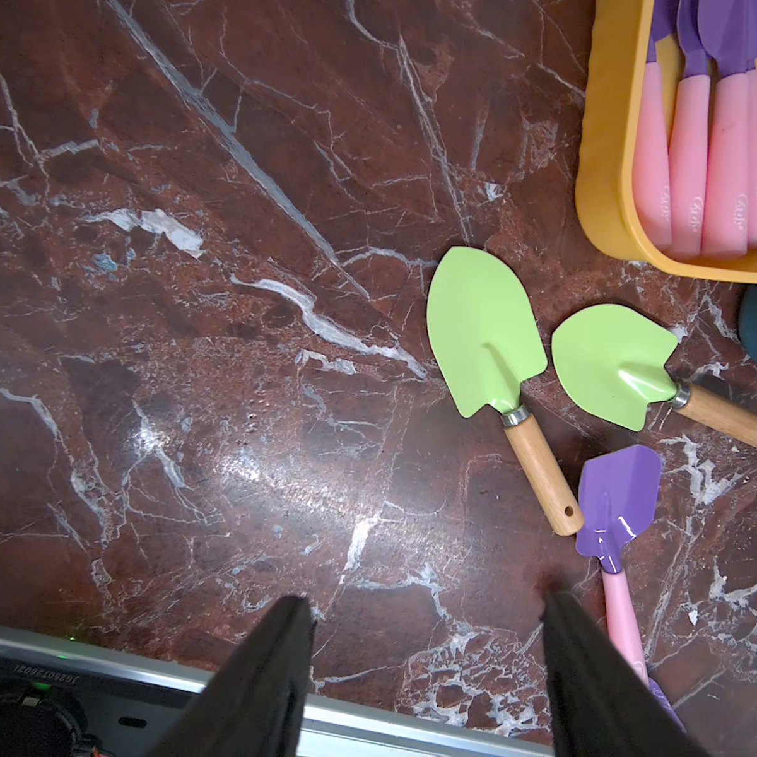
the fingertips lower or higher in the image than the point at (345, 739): higher
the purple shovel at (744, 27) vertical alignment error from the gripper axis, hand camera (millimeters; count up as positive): 149
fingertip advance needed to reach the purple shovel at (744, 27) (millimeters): 255
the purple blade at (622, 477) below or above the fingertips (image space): above
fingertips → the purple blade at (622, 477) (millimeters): 260
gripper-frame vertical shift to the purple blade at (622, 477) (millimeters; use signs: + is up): -114
